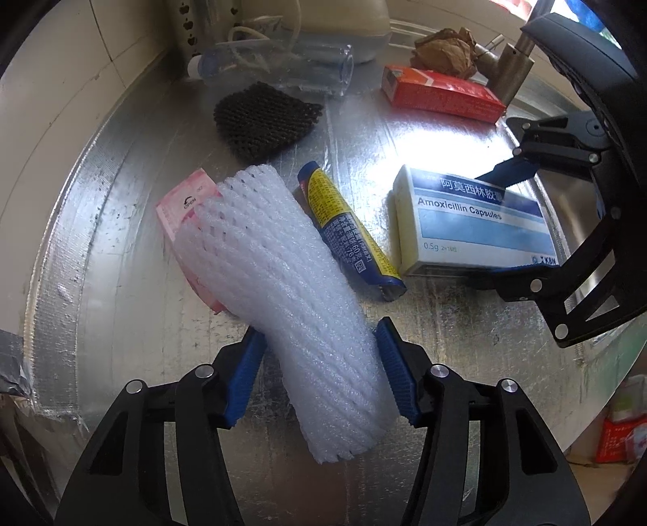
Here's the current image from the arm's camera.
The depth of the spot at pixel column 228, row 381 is 71 mm.
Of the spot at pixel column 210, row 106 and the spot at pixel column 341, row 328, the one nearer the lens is the spot at pixel column 341, row 328.
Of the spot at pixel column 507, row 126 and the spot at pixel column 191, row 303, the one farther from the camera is the spot at pixel column 507, row 126.
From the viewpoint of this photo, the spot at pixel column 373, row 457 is 101 mm away.
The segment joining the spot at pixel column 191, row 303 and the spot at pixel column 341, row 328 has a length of 90 mm.
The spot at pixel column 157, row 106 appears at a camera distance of 214 mm.
